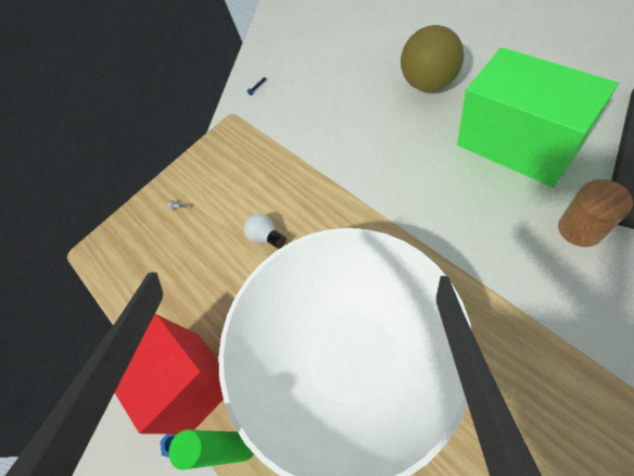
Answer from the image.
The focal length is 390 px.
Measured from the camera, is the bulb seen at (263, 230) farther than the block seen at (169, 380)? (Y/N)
Y
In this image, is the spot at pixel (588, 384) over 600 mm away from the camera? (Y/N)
N
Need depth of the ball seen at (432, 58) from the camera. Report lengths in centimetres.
approx. 33.3 cm
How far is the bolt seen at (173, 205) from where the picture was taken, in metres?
approx. 0.374 m
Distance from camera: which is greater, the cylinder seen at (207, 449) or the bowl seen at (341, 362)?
the bowl
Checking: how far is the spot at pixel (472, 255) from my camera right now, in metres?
approx. 0.296 m
